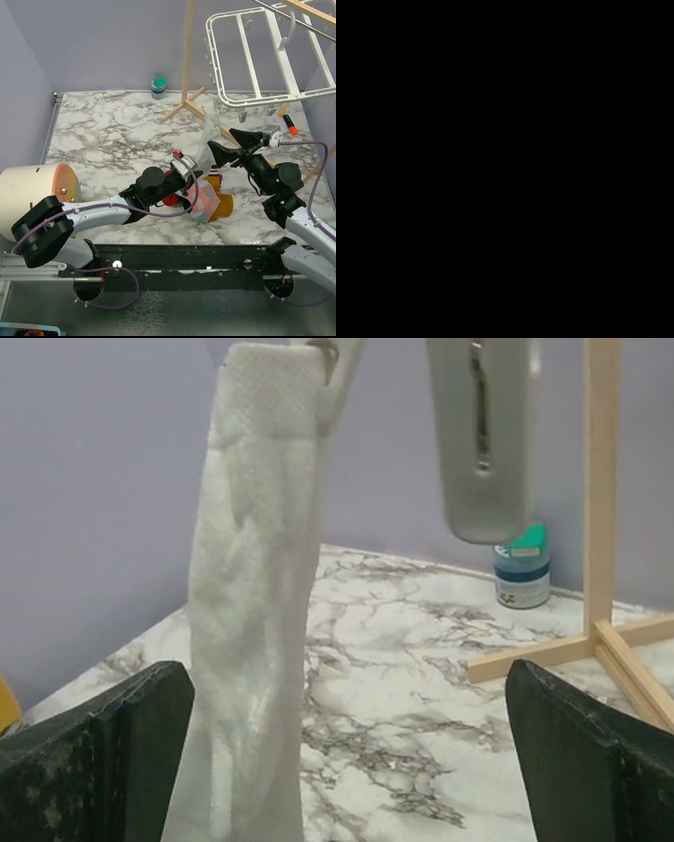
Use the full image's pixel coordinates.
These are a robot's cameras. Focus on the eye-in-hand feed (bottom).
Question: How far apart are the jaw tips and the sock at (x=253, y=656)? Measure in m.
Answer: Approx. 0.041 meters.

